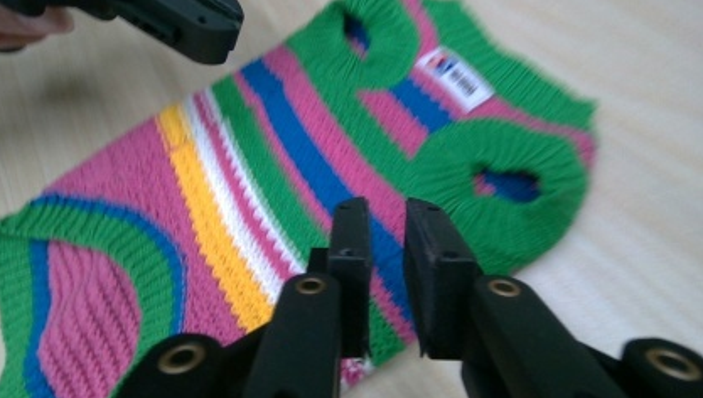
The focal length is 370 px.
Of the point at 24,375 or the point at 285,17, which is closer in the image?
the point at 24,375

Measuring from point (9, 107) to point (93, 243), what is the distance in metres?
0.14

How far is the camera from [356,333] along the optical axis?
76mm

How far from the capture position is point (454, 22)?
18.3 cm

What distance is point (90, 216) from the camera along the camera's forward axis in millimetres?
169

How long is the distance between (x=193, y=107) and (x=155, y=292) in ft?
0.31

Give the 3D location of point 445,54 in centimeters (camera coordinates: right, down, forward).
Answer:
(4.5, -6.9, 17.5)

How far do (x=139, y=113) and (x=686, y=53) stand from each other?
0.897ft

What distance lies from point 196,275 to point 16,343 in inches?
3.28

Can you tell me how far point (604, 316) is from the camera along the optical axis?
0.412ft

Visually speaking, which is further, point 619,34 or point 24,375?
point 619,34

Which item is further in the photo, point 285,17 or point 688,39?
point 285,17

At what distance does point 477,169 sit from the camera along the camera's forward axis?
0.15 meters

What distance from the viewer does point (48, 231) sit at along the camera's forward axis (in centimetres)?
16.7

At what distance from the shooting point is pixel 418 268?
85mm

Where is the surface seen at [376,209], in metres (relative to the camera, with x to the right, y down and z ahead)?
(0.010, 0.004, 0.147)

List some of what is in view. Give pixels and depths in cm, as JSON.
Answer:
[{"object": "sweater", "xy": [246, 208], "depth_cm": 15.9}]

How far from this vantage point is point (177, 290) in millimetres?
148
